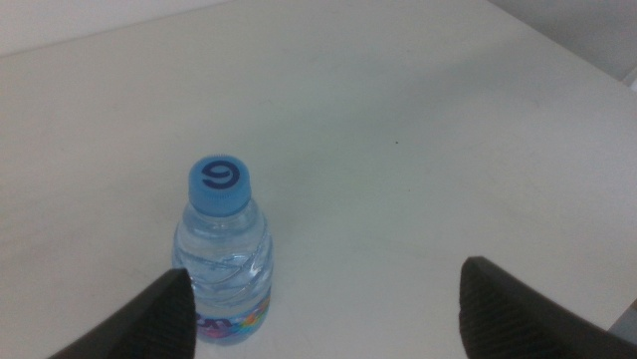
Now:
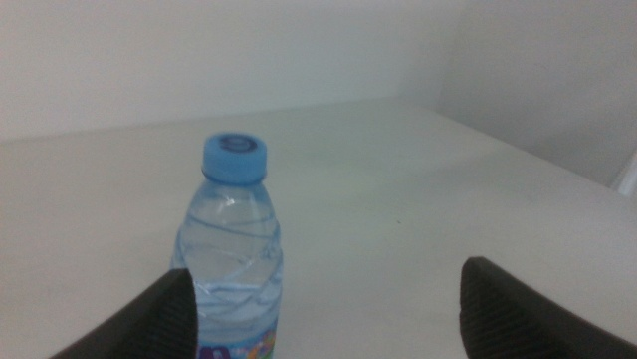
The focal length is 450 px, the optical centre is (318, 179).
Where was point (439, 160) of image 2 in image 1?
[447, 53]
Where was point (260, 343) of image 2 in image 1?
[255, 309]
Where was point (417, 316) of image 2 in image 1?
[404, 253]
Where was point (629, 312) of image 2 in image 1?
[605, 240]
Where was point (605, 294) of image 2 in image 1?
[587, 220]
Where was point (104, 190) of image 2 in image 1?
[102, 118]
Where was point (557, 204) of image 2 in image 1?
[563, 109]
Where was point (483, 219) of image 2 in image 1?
[482, 134]
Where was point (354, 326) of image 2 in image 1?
[347, 267]
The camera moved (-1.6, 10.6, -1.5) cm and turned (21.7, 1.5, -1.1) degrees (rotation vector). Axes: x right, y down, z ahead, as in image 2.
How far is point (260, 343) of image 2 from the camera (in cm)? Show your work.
In image 1: (255, 309)
Lens distortion: small
Corrected for the turn = (255, 309) rotated by (-21.7, -1.5, 1.1) degrees = (223, 528)
Parallax in y = 528 − 343 = 185 px
Pixels from centre = 528 − 179 = 349 px
Depth = (focal length × move down − pixels from centre × move ahead) ÷ parallax = (450 × 10.6 − 349 × (-1.5)) ÷ 185 = (4770 − (-523.5)) ÷ 185 = 5293.5 ÷ 185 = 28.6 cm
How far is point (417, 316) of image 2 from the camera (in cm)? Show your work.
In image 1: (404, 253)
Lens distortion: small
Corrected for the turn = (404, 253) rotated by (-21.7, -1.5, 1.1) degrees = (400, 451)
Parallax in y = 451 − 316 = 135 px
Pixels from centre = 451 − 179 = 272 px
Depth = (focal length × move down − pixels from centre × move ahead) ÷ parallax = (450 × 10.6 − 272 × (-1.5)) ÷ 135 = (4770 − (-408)) ÷ 135 = 5178 ÷ 135 = 38.4 cm
